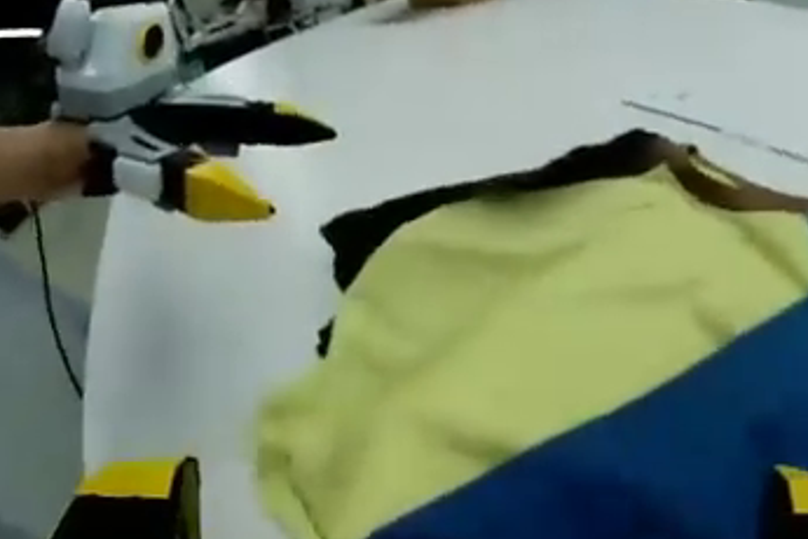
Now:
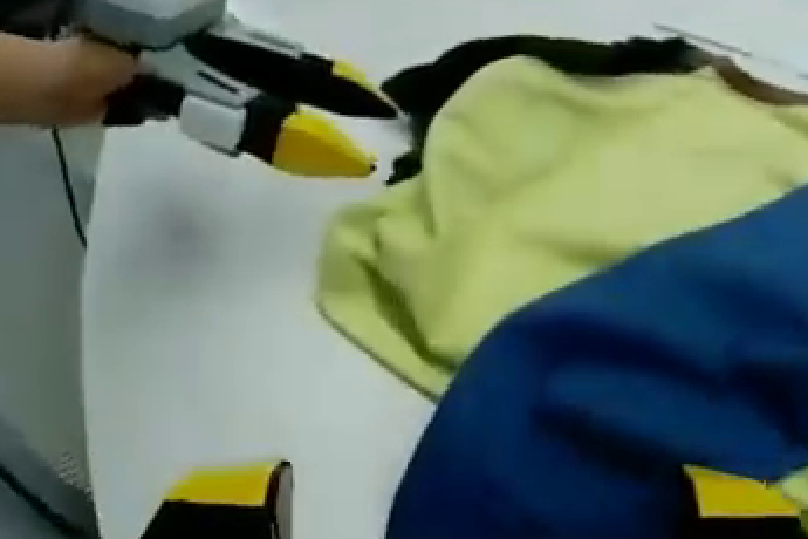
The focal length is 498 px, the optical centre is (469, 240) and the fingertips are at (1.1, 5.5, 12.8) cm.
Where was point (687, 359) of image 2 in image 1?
out of view
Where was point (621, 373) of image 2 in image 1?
out of view
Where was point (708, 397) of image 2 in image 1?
out of view
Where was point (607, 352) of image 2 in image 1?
out of view
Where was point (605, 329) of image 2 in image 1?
out of view
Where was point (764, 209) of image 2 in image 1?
[681, 379]
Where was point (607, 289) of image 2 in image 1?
[472, 510]
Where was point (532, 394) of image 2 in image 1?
out of view
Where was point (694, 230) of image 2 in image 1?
[586, 422]
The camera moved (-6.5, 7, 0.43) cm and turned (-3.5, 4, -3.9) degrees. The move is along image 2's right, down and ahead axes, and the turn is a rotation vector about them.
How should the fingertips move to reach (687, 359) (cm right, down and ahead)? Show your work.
Match in image 1: out of view, so can't triangulate
Depth: about 14.1 cm
Right of the camera: about 6.8 cm
Down from the camera: about 3.7 cm
From the fingertips = (right, down, depth) - fingertips = (6.8, 3.7, 14.1) - (1.1, 5.5, 12.8) = (5.7, -1.8, 1.3) cm
Would closing now pinch that exact spot? no
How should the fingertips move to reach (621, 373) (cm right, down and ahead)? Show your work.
Match in image 1: out of view, so can't triangulate
Depth: about 14.2 cm
Right of the camera: about 4.6 cm
Down from the camera: about 4.0 cm
From the fingertips = (right, down, depth) - fingertips = (4.6, 4.0, 14.2) - (1.1, 5.5, 12.8) = (3.5, -1.5, 1.4) cm
Would closing now pinch that exact spot? maybe
